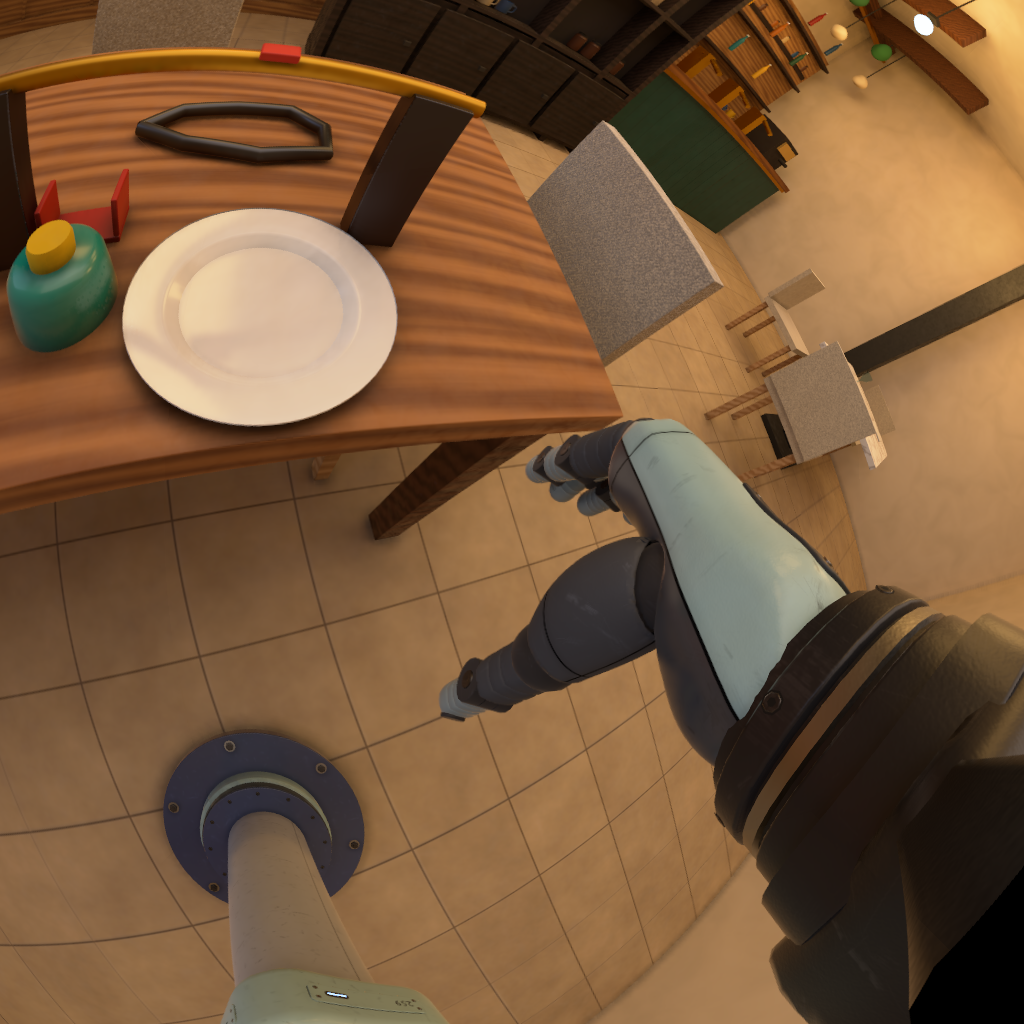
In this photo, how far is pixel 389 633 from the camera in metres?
1.063

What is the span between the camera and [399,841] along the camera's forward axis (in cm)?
89.1

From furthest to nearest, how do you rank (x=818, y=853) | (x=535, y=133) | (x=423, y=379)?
1. (x=535, y=133)
2. (x=423, y=379)
3. (x=818, y=853)

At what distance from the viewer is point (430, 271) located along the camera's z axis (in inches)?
17.84

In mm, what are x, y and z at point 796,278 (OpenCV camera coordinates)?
(2138, -1755, 2527)

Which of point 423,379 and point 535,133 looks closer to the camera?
point 423,379

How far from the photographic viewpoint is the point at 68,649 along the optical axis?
594mm

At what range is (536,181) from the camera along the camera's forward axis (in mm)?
2197

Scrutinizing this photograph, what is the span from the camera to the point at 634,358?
2.083 meters

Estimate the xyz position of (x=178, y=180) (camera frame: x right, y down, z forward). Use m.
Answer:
(-0.371, -0.368, 0.292)

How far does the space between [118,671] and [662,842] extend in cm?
188.0

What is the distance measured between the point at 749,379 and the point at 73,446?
12.281ft

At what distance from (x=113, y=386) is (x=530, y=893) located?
154.2 centimetres

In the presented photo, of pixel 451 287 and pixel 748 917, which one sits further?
pixel 748 917

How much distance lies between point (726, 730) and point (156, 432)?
0.374 m

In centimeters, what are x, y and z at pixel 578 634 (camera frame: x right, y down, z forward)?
(1.6, 3.0, 10.3)

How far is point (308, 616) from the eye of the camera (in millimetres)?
961

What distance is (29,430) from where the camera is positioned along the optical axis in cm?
18.8

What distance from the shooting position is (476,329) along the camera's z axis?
46.5cm

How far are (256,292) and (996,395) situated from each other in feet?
18.388

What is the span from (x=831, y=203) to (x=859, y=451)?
295.3cm

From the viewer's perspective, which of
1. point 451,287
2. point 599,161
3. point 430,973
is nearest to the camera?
point 451,287

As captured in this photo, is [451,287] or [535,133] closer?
[451,287]
